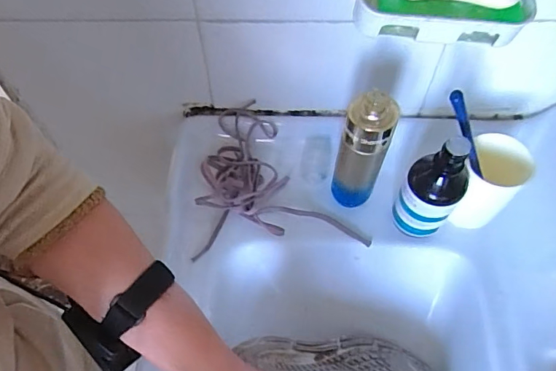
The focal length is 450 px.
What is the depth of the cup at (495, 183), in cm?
48.1
